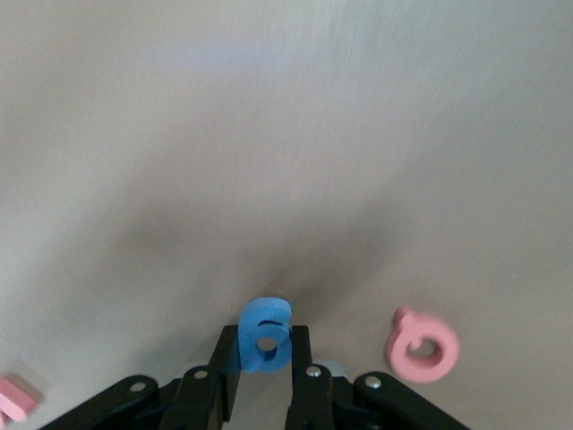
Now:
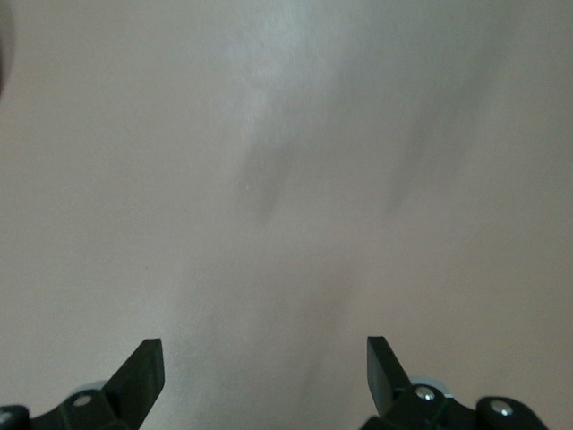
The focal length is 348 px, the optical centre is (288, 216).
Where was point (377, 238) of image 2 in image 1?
[274, 150]
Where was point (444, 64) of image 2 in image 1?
out of view
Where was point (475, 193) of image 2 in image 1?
[467, 149]
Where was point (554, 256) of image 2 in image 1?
[540, 305]
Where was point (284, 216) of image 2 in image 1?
[134, 43]
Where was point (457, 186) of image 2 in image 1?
[444, 124]
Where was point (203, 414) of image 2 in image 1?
out of view
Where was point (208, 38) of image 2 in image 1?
out of view
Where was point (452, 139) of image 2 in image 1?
[474, 35]
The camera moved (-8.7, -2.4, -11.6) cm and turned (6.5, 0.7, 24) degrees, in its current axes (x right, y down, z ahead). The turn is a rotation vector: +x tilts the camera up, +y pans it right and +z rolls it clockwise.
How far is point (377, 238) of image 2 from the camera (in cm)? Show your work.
Same point in image 1: (274, 150)
Lens distortion: small
Corrected for the turn = (274, 150) rotated by (-6.5, -0.7, -24) degrees = (253, 201)
Shift in x = 253 - 377 = -124 px
Pixels from centre = 253 - 288 = -35 px
Depth = (focal length * move right - pixels from centre * move ahead) / shift = (348 * (-8.7) - (-35) * (-11.6)) / (-124) = (-3027.6 - 406) / (-124) = -3433.6 / (-124) = 27.7 cm
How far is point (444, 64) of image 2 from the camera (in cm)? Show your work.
Same point in image 1: out of view, so can't triangulate
Depth: about 26.7 cm
